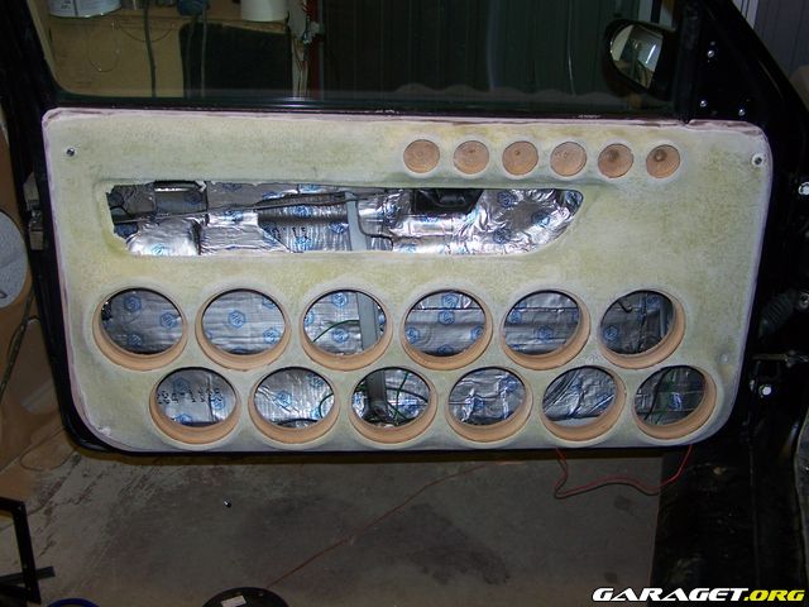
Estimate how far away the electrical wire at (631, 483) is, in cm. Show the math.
Edge pixels: (560, 475), (686, 470)
Actual span ≈ 26.3 cm
Apparent span = √((686 - 560)² + (475 - 470)²) = 126 px
Focal length ≈ 1000 px
Distance = focal length × actual span / apparent span = 1000 × 26.3 / 126 = 208.7 cm
